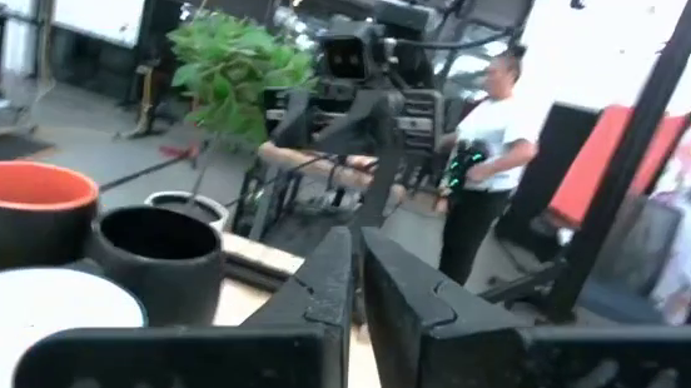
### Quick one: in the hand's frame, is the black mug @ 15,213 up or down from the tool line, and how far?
56 mm down

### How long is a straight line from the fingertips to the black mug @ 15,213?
254 mm

